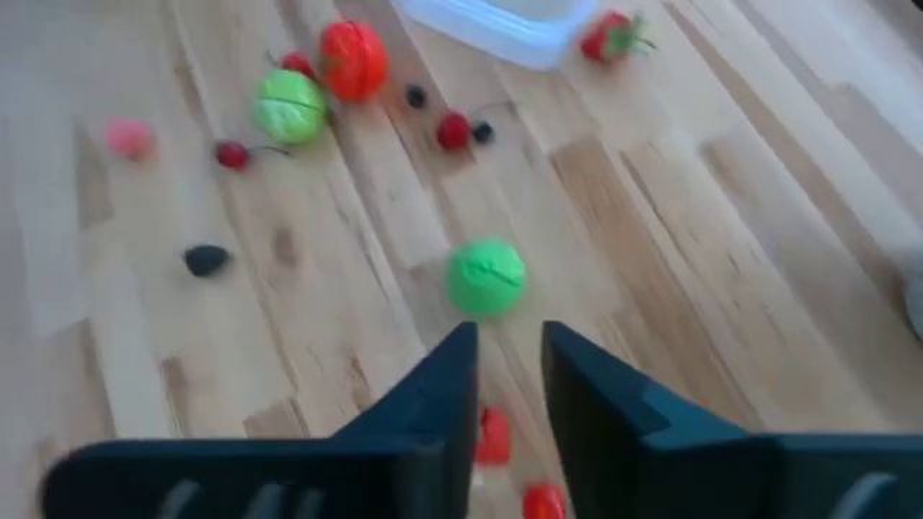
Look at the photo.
Which is nearer the gripper, the small red berry at (453, 130) or the strawberry at (613, 38)?
[A] the strawberry [B] the small red berry
Answer:
B
Where is the green round at (290, 110) left-right relative to the gripper fingers, and how far?
[A] right by 13.6 cm [B] left by 13.6 cm
Answer:
B
Estimate depth: the green round at (290, 110).
[A] 32.5 cm [B] 20.2 cm
Answer:
A
How much do I need to move up or down, in my own frame, to center the gripper on the green round at (290, 110)?
[A] down by 4.0 cm [B] up by 4.0 cm
Answer:
B
